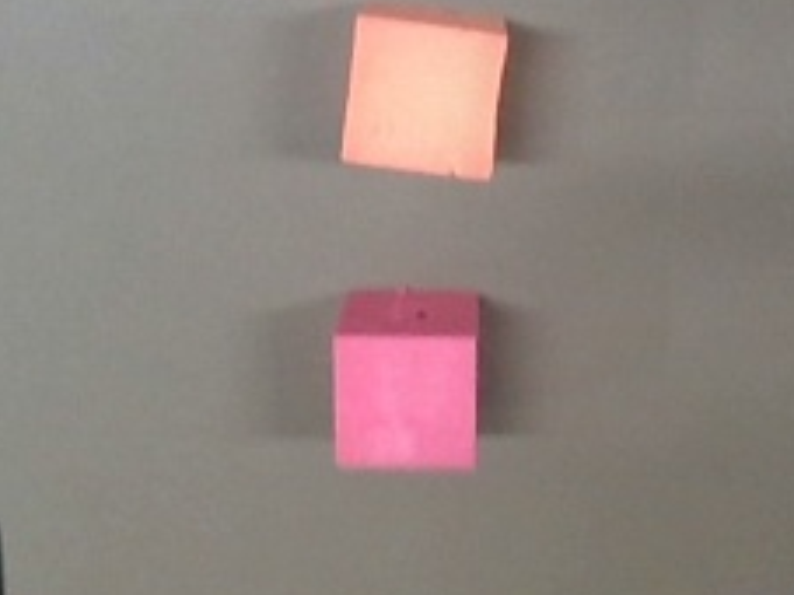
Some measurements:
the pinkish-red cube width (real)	0.057 metres
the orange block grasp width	0.059 metres
